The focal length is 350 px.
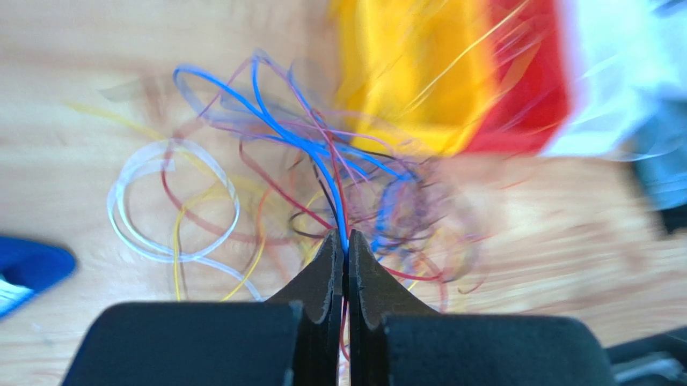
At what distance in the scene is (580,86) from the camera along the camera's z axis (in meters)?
0.420

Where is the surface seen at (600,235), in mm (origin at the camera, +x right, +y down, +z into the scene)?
(364, 56, 498)

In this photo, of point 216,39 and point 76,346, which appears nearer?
point 76,346

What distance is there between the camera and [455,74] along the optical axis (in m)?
0.337

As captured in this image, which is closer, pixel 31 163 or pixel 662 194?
pixel 31 163

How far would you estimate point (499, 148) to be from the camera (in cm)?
38.1

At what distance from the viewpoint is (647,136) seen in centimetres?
51.8

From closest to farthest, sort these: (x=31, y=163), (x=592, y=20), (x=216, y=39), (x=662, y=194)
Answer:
1. (x=31, y=163)
2. (x=216, y=39)
3. (x=592, y=20)
4. (x=662, y=194)

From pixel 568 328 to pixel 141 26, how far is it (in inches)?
13.85

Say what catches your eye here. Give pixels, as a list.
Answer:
- blue cable (290,140)

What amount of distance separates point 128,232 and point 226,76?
15.3 cm

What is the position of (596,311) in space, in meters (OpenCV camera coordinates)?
(0.345, 0.160, 0.479)

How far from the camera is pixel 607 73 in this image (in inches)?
17.38

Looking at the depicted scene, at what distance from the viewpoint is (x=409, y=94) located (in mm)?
381

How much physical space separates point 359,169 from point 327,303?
0.280 m

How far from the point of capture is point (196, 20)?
0.991 ft

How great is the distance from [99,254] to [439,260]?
31.3 centimetres

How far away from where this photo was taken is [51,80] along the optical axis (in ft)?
0.843
